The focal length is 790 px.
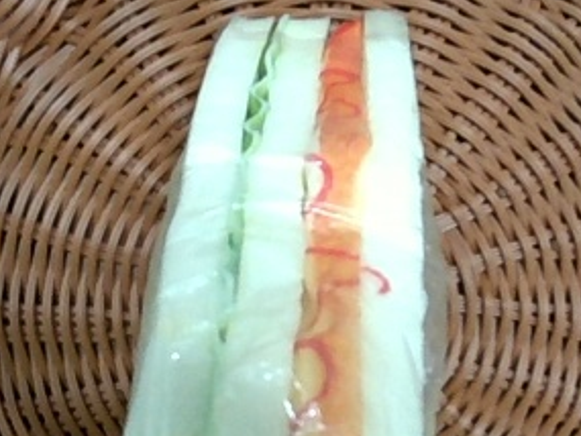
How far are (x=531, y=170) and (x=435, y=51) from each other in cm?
4.3

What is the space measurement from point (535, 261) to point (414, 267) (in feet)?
0.289

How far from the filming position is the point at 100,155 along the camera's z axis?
0.742ft

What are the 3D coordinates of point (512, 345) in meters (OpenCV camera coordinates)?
(0.063, 0.037, 0.227)

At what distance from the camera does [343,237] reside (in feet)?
0.503

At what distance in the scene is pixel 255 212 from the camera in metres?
0.157

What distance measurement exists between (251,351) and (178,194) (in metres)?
0.045

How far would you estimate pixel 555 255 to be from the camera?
0.227 metres

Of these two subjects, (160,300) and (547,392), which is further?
(547,392)

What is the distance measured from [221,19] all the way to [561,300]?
0.125 m

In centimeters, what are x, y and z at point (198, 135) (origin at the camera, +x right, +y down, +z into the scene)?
(-2.0, -1.8, 17.5)

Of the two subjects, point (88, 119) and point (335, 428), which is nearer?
point (335, 428)

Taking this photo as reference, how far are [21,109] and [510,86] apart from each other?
13.9cm

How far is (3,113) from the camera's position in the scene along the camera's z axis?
224 millimetres

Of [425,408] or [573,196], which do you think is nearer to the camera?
[425,408]

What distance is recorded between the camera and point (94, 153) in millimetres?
228

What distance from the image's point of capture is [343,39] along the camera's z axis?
7.71 inches

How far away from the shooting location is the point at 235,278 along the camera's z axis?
146mm

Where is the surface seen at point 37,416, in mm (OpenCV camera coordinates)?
(-74, 58, 225)

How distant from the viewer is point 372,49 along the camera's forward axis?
193 mm

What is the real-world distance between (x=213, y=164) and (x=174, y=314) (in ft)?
0.131
